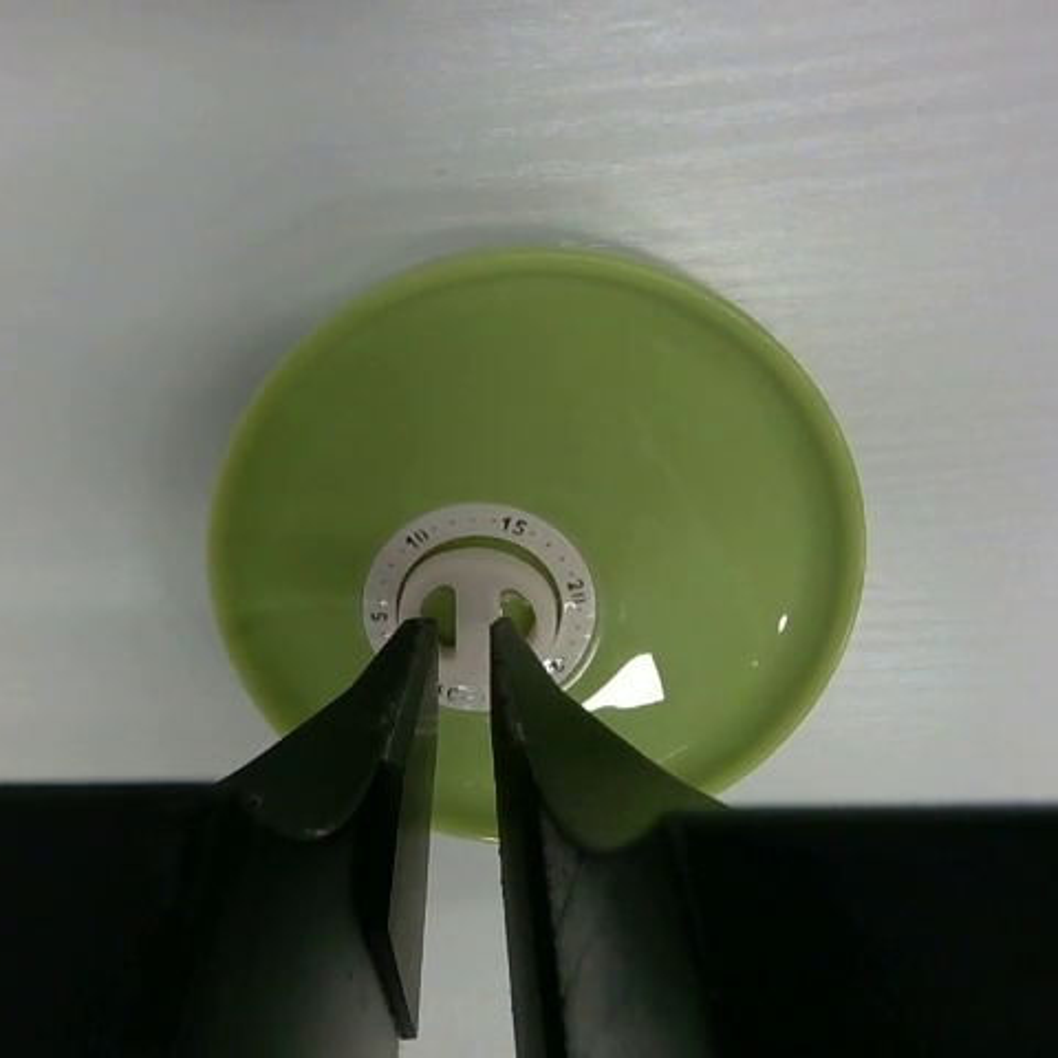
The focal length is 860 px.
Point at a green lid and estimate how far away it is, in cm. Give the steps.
Location: (576, 386)
Edge pixels: (227, 459), (863, 553)
Span in the image = √((863 - 227)² + (553 - 459)²) = 643 px
True span ≈ 11.0 cm
Distance = focal length · true span / span in the image = 860 · 11.0 / 643 = 14.7 cm
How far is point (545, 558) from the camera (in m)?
0.15
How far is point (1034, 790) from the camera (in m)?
0.18
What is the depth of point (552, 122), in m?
0.14
